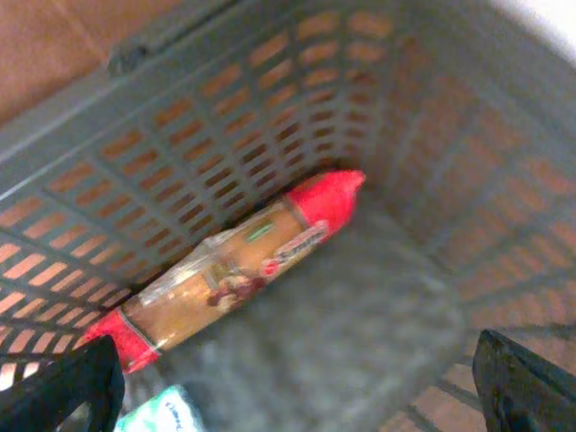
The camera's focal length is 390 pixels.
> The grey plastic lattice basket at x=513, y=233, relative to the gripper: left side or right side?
right
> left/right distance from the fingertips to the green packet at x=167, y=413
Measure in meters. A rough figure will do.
left 0.12 meters
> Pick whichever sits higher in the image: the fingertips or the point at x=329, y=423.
the fingertips
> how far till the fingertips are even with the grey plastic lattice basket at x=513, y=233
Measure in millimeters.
153 millimeters
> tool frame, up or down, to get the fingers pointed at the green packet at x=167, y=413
down
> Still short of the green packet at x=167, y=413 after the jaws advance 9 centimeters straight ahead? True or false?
true
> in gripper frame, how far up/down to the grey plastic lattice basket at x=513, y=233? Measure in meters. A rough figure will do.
down 0.05 meters
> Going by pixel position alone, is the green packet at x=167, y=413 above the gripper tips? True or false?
false
